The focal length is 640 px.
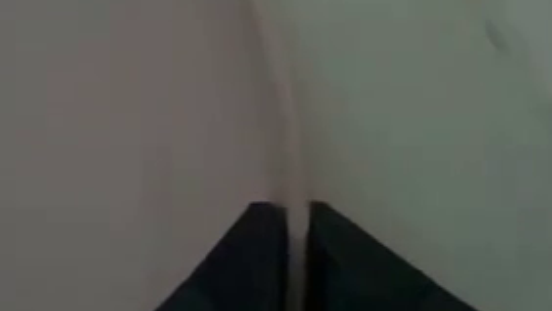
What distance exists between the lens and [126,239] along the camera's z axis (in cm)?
13.8

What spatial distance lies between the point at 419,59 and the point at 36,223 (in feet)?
0.314

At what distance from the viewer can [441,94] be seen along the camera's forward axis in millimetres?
144

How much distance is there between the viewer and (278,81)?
5.67 inches

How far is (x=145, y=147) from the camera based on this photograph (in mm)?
140

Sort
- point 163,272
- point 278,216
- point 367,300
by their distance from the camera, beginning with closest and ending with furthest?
point 367,300, point 278,216, point 163,272

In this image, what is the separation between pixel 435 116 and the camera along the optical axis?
0.471ft

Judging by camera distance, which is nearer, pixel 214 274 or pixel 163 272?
pixel 214 274

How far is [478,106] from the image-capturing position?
14.3cm

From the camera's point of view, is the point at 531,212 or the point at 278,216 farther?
the point at 531,212

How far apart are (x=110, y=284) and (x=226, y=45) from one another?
0.190 feet

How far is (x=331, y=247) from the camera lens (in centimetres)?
8.7

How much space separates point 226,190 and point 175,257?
18 mm

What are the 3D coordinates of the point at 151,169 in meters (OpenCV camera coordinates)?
(-0.028, 0.003, 0.139)

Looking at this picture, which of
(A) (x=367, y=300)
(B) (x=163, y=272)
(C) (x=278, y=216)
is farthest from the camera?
(B) (x=163, y=272)

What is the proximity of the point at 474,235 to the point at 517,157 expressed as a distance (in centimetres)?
2.0

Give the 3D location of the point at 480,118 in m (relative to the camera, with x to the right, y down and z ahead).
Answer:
(0.045, -0.008, 0.142)

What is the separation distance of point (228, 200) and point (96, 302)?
0.037 meters

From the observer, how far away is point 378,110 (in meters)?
0.145

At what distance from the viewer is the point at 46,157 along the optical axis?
144 millimetres

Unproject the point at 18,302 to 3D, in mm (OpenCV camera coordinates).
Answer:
(-58, 33, 141)

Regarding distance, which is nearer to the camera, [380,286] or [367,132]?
[380,286]
